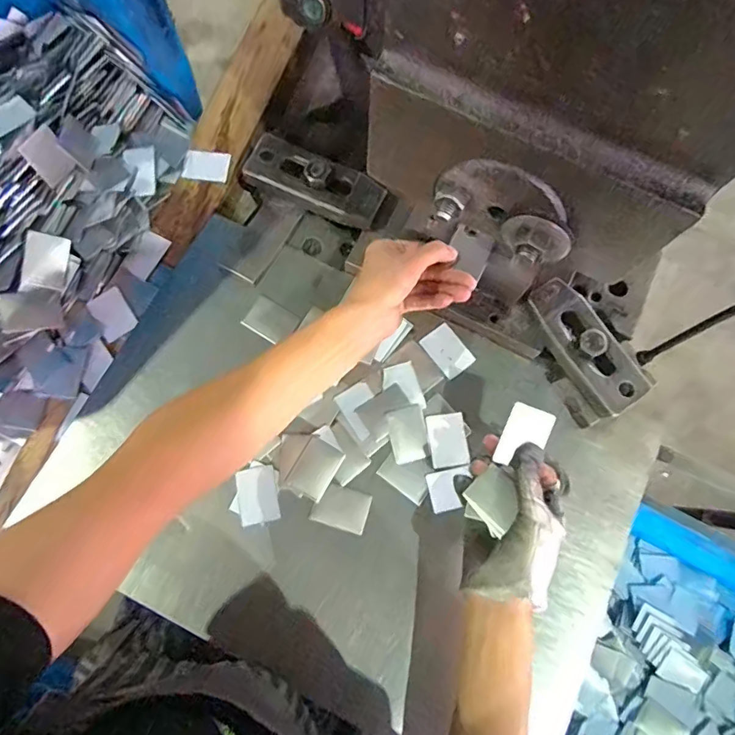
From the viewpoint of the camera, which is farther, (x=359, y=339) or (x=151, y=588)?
(x=151, y=588)

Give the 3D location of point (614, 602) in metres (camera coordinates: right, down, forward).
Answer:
(0.299, 0.284, 0.593)

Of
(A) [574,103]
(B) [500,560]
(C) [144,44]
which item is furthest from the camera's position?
(C) [144,44]

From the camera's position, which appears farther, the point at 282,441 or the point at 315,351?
the point at 282,441

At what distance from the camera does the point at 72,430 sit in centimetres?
44.8

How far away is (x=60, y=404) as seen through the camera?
1.498 ft

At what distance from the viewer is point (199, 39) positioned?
2.043ft

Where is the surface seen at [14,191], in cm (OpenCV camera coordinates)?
(-32.1, -16.0, 44.6)

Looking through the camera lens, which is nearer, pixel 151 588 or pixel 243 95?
pixel 151 588

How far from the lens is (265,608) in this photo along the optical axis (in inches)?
16.22

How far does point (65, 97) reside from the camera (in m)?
0.485

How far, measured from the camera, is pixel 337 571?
16.69 inches

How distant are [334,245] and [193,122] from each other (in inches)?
8.40

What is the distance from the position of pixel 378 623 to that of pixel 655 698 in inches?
14.87

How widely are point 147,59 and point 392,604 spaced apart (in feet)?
1.832

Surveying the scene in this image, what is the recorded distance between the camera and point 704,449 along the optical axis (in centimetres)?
129.0

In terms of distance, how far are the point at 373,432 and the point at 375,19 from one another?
12.44 inches

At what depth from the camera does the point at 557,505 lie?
373 millimetres

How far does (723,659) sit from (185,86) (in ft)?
2.853

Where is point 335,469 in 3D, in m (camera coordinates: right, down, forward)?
(-0.029, 0.091, 0.439)

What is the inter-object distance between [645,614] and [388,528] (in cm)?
36.8

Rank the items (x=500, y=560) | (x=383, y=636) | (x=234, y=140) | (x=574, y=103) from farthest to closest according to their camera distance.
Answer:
1. (x=234, y=140)
2. (x=383, y=636)
3. (x=500, y=560)
4. (x=574, y=103)

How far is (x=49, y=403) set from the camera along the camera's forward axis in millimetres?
459
